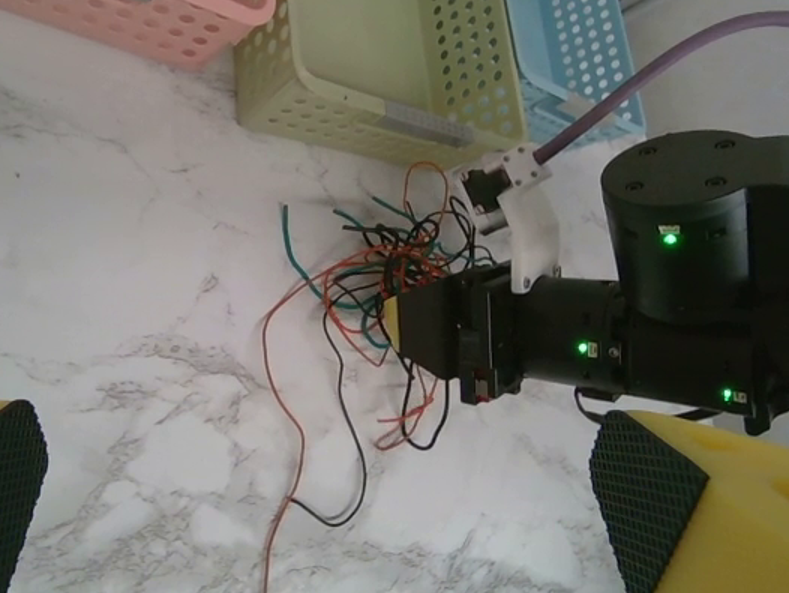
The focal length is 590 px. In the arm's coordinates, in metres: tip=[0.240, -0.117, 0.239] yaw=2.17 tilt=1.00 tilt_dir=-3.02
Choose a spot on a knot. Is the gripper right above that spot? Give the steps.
Knot: at (402, 260)
Where the gripper would land: (30, 445)
Error right in the picture ≈ 0.223 m
Error up in the picture ≈ 0.133 m
Picture right, in the arm's axes = (cos(yaw), sin(yaw)) = (cos(2.17), sin(2.17)) = (-0.564, 0.826)
Picture up, in the arm's axes = (-sin(yaw), cos(yaw)) = (-0.826, -0.564)
Move = error right · picture right + error up · picture up = 0.223 · (-0.564, 0.826) + 0.133 · (-0.826, -0.564) = (-0.236, 0.109) m
New position = tip + move = (0.240, -0.117) + (-0.236, 0.109) = (0.004, -0.008) m
Length of the move = √((-0.236)² + 0.109²) = 0.260 m
Lined up (within 0.02 m)? 0.260 ≥ 0.02, so no
